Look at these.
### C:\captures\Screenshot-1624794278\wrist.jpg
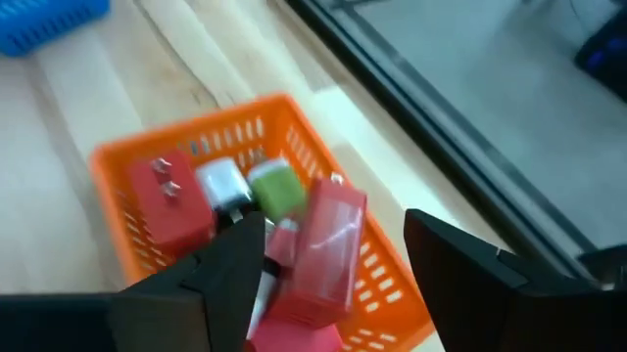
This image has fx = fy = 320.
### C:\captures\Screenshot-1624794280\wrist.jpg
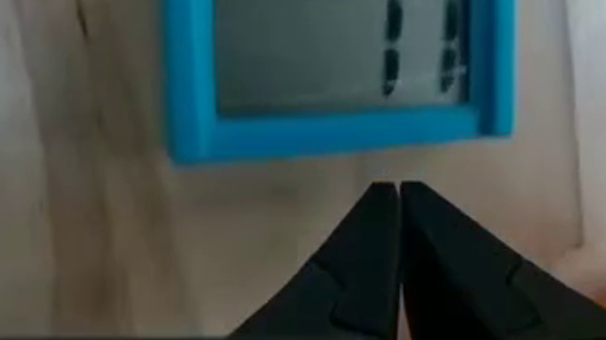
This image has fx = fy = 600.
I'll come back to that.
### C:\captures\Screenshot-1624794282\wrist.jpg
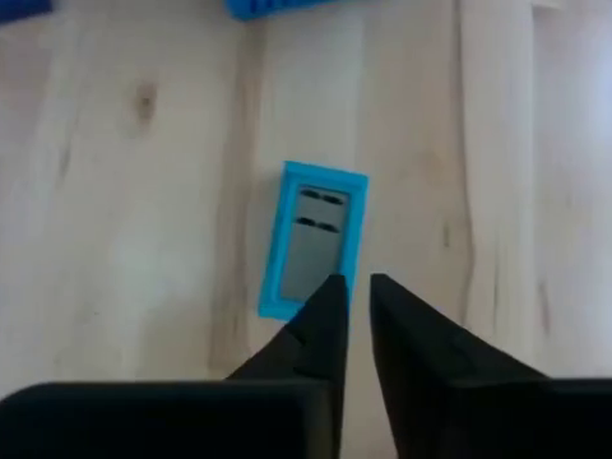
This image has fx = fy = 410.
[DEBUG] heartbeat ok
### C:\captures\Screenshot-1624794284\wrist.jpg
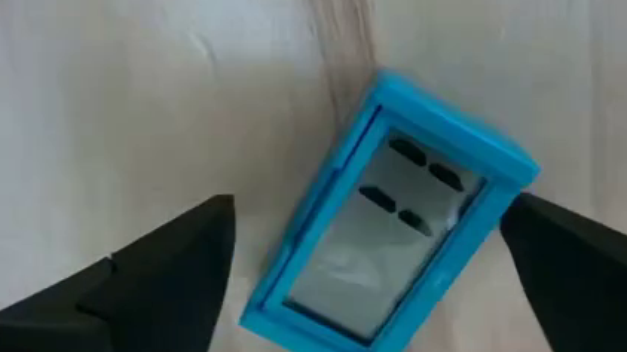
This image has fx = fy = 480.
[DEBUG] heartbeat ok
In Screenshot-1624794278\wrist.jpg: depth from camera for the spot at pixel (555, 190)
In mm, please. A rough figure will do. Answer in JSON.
{"estimate_mm": 1417}
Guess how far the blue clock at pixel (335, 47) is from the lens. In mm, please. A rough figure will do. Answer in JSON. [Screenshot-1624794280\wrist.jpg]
{"estimate_mm": 105}
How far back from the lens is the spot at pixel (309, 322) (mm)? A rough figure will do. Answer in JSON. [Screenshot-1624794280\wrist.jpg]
{"estimate_mm": 62}
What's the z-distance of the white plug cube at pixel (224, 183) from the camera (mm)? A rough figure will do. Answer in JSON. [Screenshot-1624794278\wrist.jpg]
{"estimate_mm": 175}
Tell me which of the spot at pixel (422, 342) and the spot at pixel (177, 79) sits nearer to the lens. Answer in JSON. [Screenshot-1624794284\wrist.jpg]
{"estimate": "spot at pixel (177, 79)"}
